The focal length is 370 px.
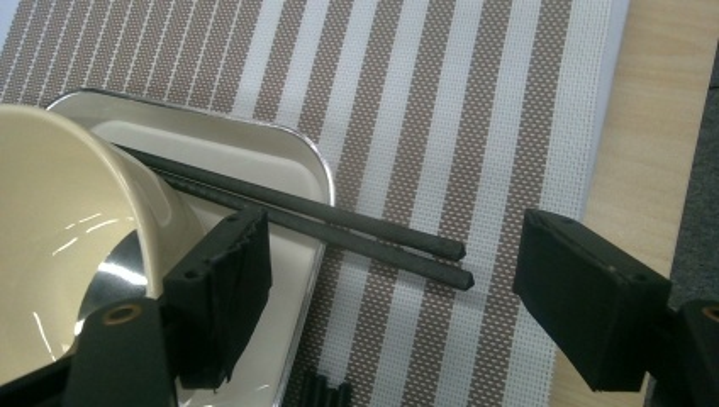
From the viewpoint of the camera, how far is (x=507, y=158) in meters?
0.14

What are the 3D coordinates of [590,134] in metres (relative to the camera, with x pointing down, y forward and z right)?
(-0.026, 0.138, 0.088)

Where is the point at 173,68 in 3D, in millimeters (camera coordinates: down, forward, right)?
(-66, 180, -91)

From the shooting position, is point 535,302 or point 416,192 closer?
point 535,302

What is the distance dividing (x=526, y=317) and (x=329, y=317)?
0.07 meters

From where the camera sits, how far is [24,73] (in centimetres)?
19.9

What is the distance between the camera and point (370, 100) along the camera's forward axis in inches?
6.19

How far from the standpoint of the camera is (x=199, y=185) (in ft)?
0.49

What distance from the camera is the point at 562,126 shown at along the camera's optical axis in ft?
0.46

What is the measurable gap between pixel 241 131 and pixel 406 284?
0.302 feet

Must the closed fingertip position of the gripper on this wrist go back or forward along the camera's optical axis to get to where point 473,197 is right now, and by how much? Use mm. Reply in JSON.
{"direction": "forward", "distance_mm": 31}

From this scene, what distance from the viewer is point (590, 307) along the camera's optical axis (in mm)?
69

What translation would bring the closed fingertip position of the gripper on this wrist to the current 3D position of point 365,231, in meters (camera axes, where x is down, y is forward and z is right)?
(0.003, 0.013, -0.007)

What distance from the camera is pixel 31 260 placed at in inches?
5.81

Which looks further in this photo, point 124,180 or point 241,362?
point 241,362

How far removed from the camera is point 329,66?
16.3 centimetres

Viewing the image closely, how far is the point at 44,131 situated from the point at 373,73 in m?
0.12

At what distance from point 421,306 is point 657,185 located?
0.10m

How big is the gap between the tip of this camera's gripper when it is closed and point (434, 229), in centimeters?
3.8

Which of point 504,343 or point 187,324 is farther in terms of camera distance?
point 504,343

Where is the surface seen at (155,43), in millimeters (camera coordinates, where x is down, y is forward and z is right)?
(-81, 185, -103)

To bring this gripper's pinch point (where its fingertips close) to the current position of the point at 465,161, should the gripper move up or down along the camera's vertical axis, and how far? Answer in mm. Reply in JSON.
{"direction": "up", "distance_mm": 23}

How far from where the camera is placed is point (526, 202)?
13.9cm

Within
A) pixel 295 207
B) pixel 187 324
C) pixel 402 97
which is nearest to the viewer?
pixel 187 324

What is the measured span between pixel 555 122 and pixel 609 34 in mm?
41

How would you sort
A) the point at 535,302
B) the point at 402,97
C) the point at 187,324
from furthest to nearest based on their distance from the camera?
the point at 402,97, the point at 535,302, the point at 187,324

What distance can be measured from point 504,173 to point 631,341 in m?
0.09
